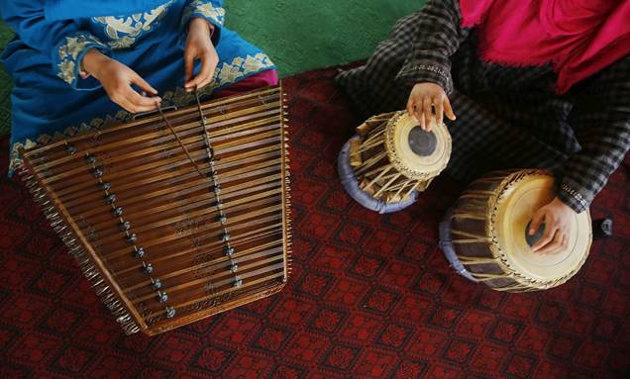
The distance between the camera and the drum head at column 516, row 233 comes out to 1.53 meters.
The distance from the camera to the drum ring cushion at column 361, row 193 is 1.76 meters.
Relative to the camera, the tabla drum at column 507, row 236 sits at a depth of 1.52 meters.
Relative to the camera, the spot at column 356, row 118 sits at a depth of 1.86 meters.
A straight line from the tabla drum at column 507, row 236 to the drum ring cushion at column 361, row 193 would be 0.37 meters long.
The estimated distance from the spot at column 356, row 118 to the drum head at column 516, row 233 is 0.52 meters.
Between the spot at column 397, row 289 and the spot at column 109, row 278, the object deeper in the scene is the spot at column 397, row 289.
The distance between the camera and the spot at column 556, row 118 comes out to 1.67 meters.
